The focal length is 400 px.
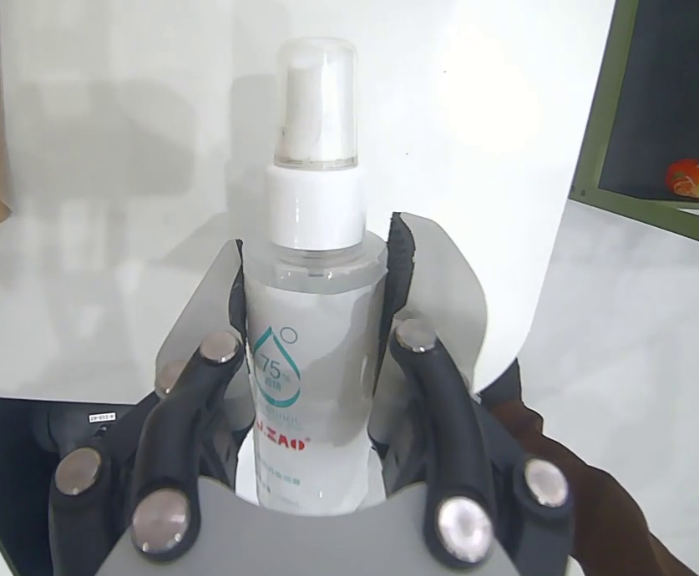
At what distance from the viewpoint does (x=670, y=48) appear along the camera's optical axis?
62.3 cm

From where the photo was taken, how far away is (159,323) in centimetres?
16.7

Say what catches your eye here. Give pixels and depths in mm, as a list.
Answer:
- spray bottle (311, 326): 102 mm
- cabinet (637, 32): 603 mm

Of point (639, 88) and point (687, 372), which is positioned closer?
point (639, 88)

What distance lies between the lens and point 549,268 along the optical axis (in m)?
0.88

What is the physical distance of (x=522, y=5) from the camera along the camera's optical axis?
133 millimetres

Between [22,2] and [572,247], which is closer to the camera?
[22,2]

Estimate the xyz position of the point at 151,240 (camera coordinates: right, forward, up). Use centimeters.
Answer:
(-7.9, 15.2, 1.8)

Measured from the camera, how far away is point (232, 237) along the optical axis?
15.6cm

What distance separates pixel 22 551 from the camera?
0.57 metres

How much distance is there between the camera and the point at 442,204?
0.517ft

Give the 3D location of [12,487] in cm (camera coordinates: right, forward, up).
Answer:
(-49.0, 55.1, -29.4)

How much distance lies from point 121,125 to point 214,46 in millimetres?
44

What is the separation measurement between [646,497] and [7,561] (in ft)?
5.00

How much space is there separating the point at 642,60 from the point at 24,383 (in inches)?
34.41

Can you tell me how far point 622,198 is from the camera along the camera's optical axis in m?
0.58

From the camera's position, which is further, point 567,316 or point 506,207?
point 567,316

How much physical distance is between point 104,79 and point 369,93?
0.306ft
